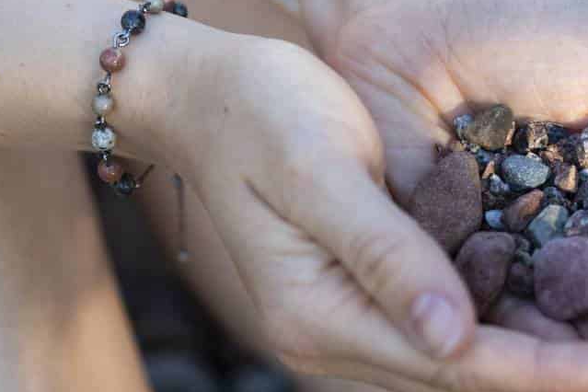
To grasp the pebble at (x=449, y=201), the gripper must open about 1.8cm.
In camera coordinates, the beaded bracelet at (x=109, y=103) has a depth of 47.1cm.
Seen from the camera, the pebble at (x=449, y=201) lies at a depth of 45.8cm.
